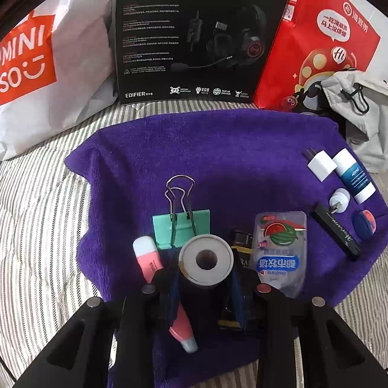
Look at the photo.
Input: Looking at this photo, is the tape roll seen at x=207, y=260 farther from the camera than the spot at pixel x=254, y=56?
Output: No.
Input: the purple towel seen at x=223, y=155 or the spot at pixel x=193, y=106 nearer to camera
Output: The purple towel seen at x=223, y=155.
Input: Where along the depth axis is the spot at pixel x=343, y=99, counting from the camera? A rough figure will do.
Output: Roughly 18 cm.
Input: Range to the spot at pixel x=114, y=284? A rough figure will do.
Output: Roughly 9 cm.
Input: dist the tape roll seen at x=207, y=260 to the purple towel seen at x=223, y=155? A rough figure will do.
Output: Roughly 12 cm.
Input: How much distance separates the camera from the spot at pixel x=321, y=216? A rough figure will do.
Output: Roughly 15 cm.
Input: Between the spot at pixel x=248, y=120 and the spot at pixel x=177, y=323, which is nearer the lens?
Output: The spot at pixel x=177, y=323.
Input: Compute the norm of the vector from the spot at pixel x=321, y=216 to the spot at pixel x=193, y=106. A rough figure will do.
Output: Roughly 22 cm.
